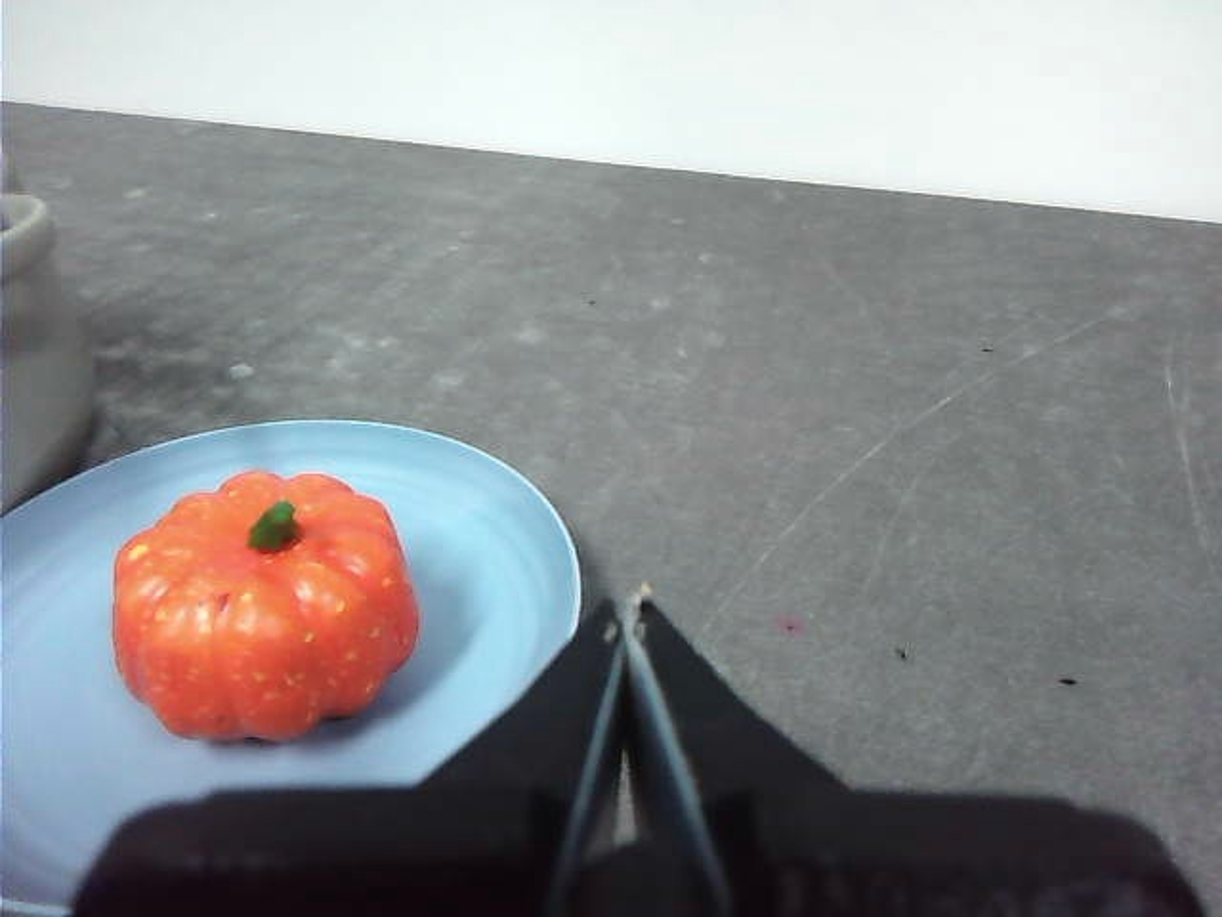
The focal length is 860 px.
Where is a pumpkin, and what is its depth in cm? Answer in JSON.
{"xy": [264, 604], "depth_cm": 21.8}
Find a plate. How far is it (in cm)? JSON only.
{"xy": [480, 516], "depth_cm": 32.3}
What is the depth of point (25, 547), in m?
0.288
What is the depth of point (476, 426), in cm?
39.2
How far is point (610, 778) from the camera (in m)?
0.107
